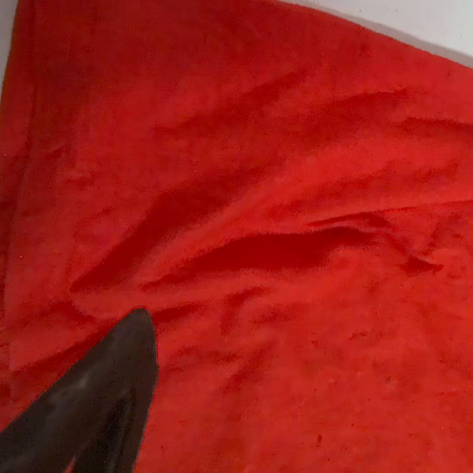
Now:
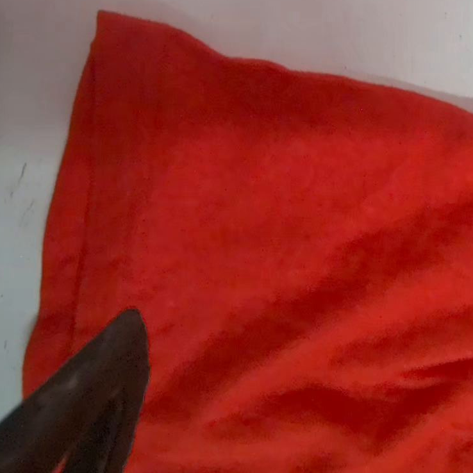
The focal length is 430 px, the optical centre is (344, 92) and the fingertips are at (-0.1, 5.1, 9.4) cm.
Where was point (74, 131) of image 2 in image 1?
[17, 42]
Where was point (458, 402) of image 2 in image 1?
[364, 243]
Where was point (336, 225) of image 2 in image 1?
[257, 114]
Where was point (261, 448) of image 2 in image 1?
[191, 296]
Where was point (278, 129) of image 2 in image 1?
[206, 35]
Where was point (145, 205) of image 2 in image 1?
[86, 104]
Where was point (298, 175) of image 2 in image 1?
[223, 74]
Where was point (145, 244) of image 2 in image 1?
[85, 136]
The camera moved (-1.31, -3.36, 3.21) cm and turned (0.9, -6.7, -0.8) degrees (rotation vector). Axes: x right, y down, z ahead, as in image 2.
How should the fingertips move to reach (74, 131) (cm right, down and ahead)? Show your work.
Same point in image 1: (17, 42)
Lens distortion: small
With the camera's turn undone = (17, 42) rotated by (-0.9, 6.7, 0.8) degrees = (91, 48)
Disparity in y = 48 - 131 = -83 px
Pixels from centre = 48 - 92 = -44 px
Depth = (focal length · move down - pixels from centre · move ahead) / disparity = (430 · (-3.36) - (-44) · 3.21) / (-83) = (-1444.8 - (-141.24)) / (-83) = -1303.56 / (-83) = 15.7 cm
Right of the camera = (x - centre x) · depth / focal length = (74 - 344) · 15.7 / 430 = -9.9 cm
Down from the camera = (y - centre y) · depth / focal length = (131 - 92) · 15.7 / 430 = 1.4 cm
Offset = (right, down, depth) - fingertips = (-9.9, 1.4, 15.7) - (-0.1, 5.1, 9.4) = (-9.8, -3.7, 6.3) cm
Between the fingers? no
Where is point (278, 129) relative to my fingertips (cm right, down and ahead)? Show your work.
Same point in image 1: (206, 35)
Lens distortion: small, but non-square pixels can throw off triangulation
Depth ≈ 16.1 cm
Right of the camera = (x - centre x) · depth / focal length = (278 - 344) · 16.1 / 430 = -2.5 cm
Down from the camera = (y - centre y) · depth / focal length = (129 - 92) · 16.1 / 430 = 1.4 cm
Offset = (right, down, depth) - fingertips = (-2.5, 1.4, 16.1) - (-0.1, 5.1, 9.4) = (-2.4, -3.7, 6.7) cm
Between the fingers? no
